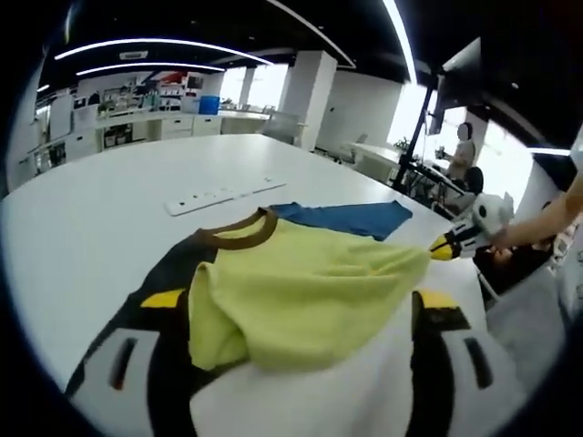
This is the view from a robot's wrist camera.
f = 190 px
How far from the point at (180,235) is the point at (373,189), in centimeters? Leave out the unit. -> 59.5
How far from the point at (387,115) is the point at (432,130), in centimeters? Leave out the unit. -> 303.9
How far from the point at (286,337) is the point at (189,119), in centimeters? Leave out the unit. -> 231.8
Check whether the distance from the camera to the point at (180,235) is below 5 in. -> no
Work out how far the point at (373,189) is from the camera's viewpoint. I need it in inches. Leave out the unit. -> 25.0
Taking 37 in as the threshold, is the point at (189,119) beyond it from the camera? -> yes
